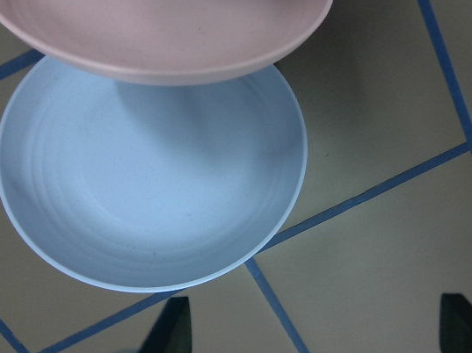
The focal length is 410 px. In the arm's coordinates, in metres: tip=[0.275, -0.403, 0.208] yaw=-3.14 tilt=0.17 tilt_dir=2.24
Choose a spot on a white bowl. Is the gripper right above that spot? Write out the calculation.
White bowl: pixel (142, 189)
Going straight down, the gripper lands at: (283, 205)
Offset right in the picture ≈ -0.097 m
Offset up in the picture ≈ 0.004 m
Picture right, in the arm's axes = (cos(yaw), sin(yaw)) = (cos(-3.14), sin(-3.14)) = (-1.000, -0.002)
Picture up, in the arm's axes = (-sin(yaw), cos(yaw)) = (0.002, -1.000)
Move = offset right × picture right + offset up × picture up = -0.097 × (-1.000, -0.002) + 0.004 × (0.002, -1.000) = (0.097, -0.004) m
Goal = tip + move = (0.275, -0.403) + (0.097, -0.004) = (0.372, -0.407) m
Distance to move = √(0.097² + (-0.004)²) = 0.097 m
Lined up (within 0.02 m)? 0.097 ≥ 0.02, so no
